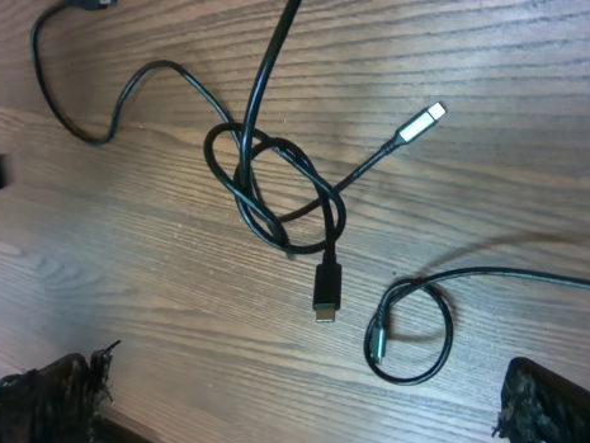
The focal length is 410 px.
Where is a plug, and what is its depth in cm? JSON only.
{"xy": [329, 268], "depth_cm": 18.8}
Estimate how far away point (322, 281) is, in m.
0.184
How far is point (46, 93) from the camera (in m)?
0.373
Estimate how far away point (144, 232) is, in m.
0.376
